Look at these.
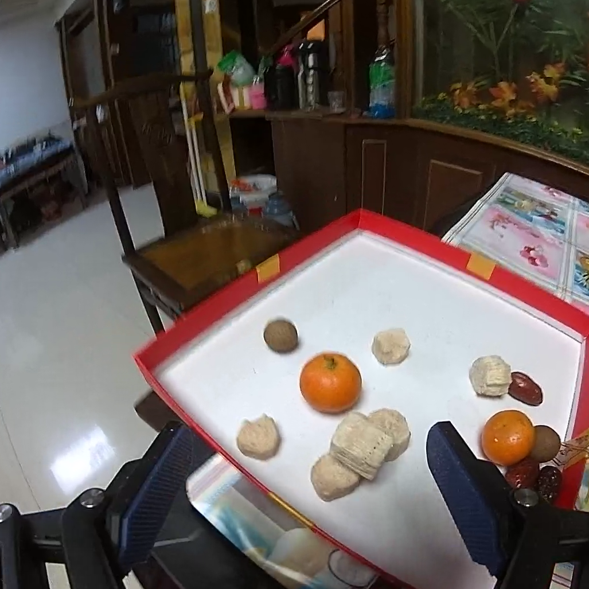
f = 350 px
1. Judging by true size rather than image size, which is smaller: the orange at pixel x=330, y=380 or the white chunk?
The white chunk
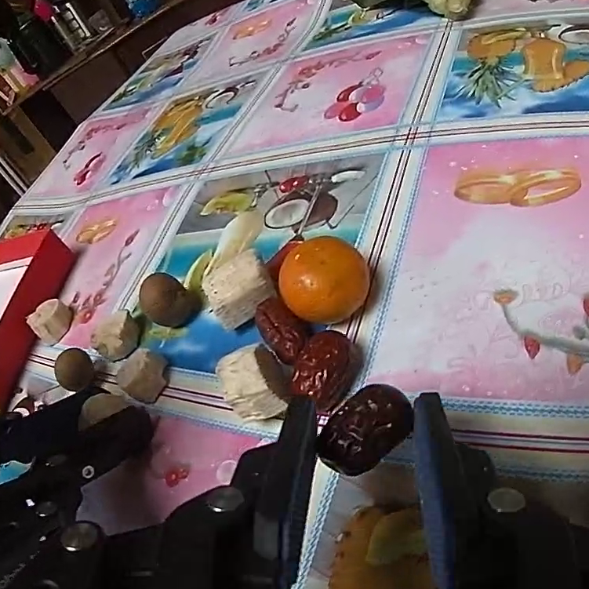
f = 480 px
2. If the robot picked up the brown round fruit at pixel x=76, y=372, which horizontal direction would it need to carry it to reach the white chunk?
Right
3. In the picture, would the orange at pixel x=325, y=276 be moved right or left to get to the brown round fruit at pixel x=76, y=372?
Left
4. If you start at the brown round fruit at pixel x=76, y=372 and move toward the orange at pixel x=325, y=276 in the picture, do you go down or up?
Up
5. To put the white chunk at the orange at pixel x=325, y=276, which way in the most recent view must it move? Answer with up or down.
Up
